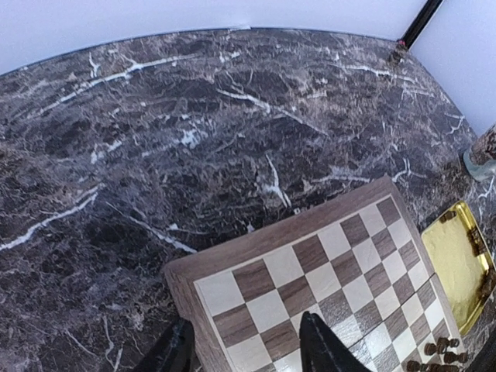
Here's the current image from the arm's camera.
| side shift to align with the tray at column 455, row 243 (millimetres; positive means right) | +336 |
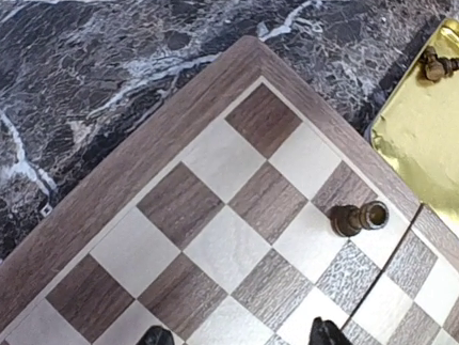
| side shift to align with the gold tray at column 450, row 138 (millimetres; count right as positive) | +161 |
